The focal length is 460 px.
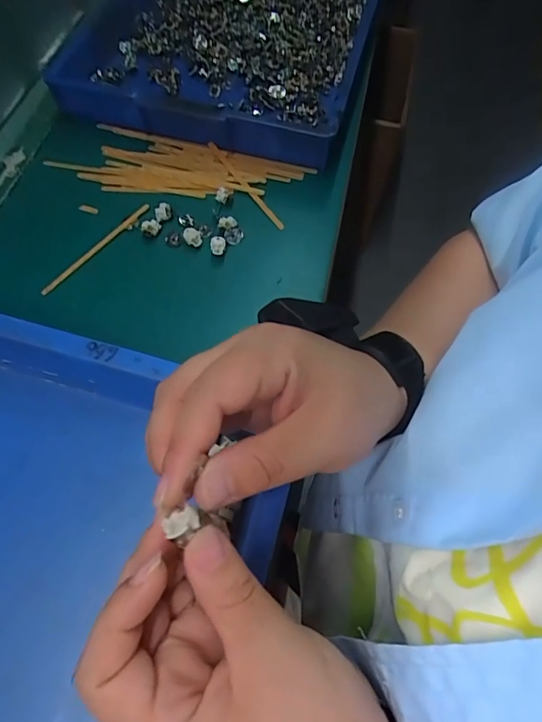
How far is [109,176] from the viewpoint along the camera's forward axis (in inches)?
17.15

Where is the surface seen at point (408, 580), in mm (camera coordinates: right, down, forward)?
(58, 93, 194)

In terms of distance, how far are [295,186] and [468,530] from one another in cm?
35.8

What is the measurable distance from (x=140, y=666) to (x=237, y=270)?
0.303 metres

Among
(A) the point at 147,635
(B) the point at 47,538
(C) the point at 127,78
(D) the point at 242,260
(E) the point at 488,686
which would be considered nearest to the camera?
(E) the point at 488,686

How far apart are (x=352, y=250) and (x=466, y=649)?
1.217 metres

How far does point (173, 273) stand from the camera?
397mm

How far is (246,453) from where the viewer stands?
0.173 m

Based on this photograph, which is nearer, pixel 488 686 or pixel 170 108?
pixel 488 686

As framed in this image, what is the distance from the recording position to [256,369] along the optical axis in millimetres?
177

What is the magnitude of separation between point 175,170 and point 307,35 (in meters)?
0.245

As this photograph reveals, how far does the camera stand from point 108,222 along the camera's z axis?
1.366 ft

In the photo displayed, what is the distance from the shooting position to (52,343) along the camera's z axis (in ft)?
1.017

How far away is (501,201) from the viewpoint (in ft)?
1.043

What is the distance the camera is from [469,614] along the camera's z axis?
163 millimetres

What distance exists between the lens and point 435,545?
18.1 cm

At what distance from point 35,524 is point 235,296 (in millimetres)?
225

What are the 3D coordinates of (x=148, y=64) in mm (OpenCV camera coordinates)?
(-137, -330, 509)

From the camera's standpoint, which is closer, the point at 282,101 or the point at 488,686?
the point at 488,686

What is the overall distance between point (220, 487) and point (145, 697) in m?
0.068

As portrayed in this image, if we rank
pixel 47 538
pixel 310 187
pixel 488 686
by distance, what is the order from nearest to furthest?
pixel 488 686, pixel 47 538, pixel 310 187

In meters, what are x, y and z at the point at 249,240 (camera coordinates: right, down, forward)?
(-0.019, -0.107, 0.404)

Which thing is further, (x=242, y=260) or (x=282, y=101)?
(x=282, y=101)
